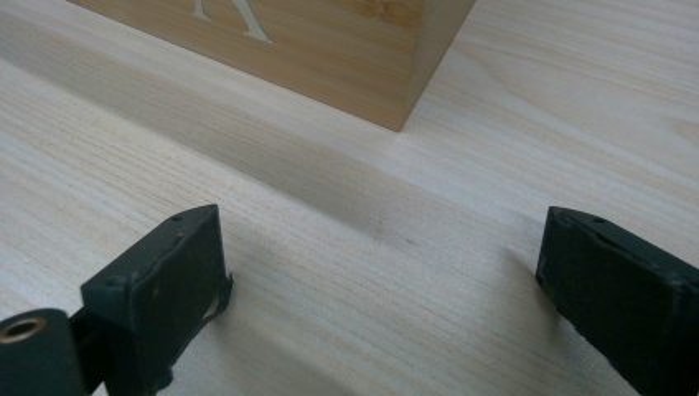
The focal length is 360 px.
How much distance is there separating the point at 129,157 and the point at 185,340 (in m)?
0.077

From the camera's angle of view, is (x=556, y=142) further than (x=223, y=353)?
Yes

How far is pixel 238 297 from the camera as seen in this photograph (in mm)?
97

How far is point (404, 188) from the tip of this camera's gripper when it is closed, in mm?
13

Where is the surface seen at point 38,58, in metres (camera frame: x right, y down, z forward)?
(-0.123, -0.055, 0.142)

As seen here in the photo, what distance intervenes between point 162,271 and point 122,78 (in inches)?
4.33

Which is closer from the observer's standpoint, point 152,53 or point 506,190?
point 506,190

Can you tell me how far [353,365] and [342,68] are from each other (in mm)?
85

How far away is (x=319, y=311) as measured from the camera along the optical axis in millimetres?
95

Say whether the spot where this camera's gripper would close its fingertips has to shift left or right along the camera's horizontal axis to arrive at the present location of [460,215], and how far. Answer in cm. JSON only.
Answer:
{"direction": "right", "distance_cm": 2.5}

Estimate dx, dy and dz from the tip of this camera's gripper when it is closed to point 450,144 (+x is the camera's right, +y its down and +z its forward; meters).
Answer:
(0.026, -0.025, 0.009)

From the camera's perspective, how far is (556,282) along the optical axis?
81mm

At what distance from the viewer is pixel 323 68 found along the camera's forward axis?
11.5 cm

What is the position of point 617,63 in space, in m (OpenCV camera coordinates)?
(0.105, -0.053, 0.140)

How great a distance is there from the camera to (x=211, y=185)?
114 mm

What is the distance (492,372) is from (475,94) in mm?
93

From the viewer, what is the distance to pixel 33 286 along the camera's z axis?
9.9 cm

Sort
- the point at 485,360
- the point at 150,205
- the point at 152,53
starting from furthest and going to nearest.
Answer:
the point at 152,53, the point at 150,205, the point at 485,360

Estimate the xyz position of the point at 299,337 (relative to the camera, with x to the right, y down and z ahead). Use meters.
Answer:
(-0.013, 0.036, 0.092)

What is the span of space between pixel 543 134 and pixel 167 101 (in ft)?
0.441

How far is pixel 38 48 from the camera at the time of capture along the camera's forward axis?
144 mm

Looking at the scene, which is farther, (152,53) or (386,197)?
(152,53)

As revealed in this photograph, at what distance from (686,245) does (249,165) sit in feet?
0.438

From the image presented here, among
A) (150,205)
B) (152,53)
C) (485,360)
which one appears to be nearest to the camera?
(485,360)

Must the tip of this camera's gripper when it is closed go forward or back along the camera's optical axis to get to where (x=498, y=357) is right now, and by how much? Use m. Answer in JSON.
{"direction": "back", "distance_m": 0.023}

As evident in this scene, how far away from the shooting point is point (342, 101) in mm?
124

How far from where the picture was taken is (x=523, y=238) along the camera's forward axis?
0.344 feet
